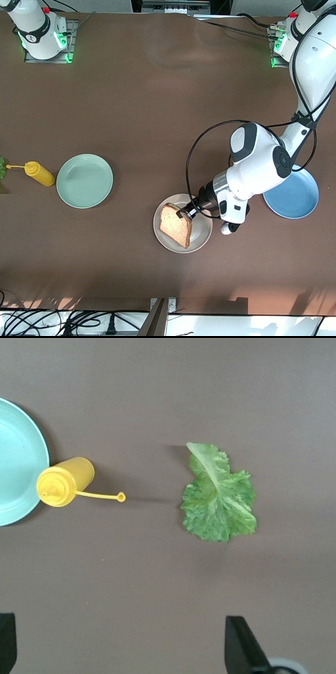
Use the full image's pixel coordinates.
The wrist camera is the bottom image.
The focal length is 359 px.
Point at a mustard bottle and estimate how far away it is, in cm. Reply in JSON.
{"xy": [64, 483], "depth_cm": 41.0}
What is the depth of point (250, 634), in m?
0.130
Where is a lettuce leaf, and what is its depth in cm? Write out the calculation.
Position in the image: (219, 497)
Edges: (216, 541), (223, 451)
Apparent size = sqrt((223 - 216)^2 + (541 - 451)^2) = 90 px
Actual size: about 14.1 cm
Distance from the camera = focal length * actual size / apparent size = 359 * 14.1 / 90 = 56.2 cm
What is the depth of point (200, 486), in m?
0.549
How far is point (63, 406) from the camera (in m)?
0.535
